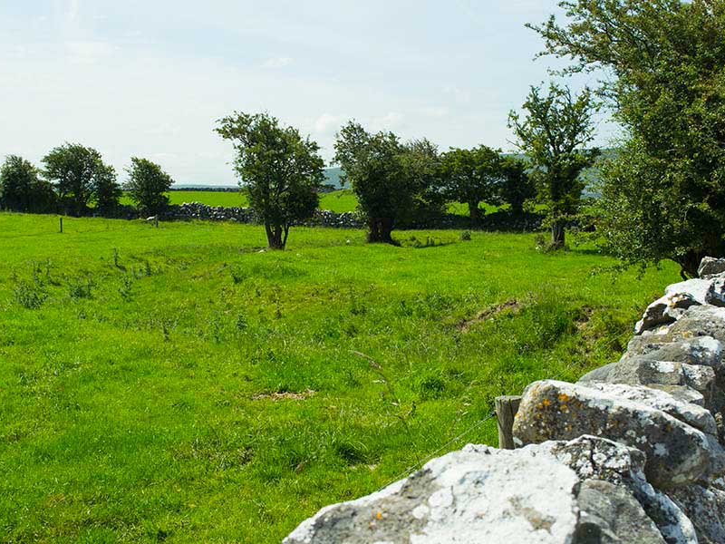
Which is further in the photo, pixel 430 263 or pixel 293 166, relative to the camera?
pixel 293 166

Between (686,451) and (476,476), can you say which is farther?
(686,451)

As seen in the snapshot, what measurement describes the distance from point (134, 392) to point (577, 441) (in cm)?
1128

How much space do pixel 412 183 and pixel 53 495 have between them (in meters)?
42.4

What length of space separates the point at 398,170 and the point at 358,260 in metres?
16.1

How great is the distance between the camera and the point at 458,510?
2.59m

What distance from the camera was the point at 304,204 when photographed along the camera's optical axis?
45.3 meters

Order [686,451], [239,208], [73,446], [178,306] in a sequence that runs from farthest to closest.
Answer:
[239,208] > [178,306] > [73,446] > [686,451]

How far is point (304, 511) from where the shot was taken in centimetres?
807

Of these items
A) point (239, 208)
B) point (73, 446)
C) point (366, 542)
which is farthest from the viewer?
point (239, 208)

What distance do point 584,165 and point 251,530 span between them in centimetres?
3253

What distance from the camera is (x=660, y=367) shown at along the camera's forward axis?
4504 millimetres

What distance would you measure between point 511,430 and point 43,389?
11185 mm

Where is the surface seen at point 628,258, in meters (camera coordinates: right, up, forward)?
(6.18, 0.31, 14.58)

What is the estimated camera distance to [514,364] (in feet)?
46.0

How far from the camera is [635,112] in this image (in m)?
13.6

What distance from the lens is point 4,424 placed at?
35.4 feet

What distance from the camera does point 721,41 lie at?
552 inches

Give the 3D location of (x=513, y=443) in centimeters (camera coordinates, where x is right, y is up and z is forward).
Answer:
(107, -122, 443)

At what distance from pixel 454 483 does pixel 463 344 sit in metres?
13.3

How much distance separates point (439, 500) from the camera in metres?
2.65

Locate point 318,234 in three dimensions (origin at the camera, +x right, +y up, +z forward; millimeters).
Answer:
(-4019, 3438, 57066)

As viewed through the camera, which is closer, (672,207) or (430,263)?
(672,207)
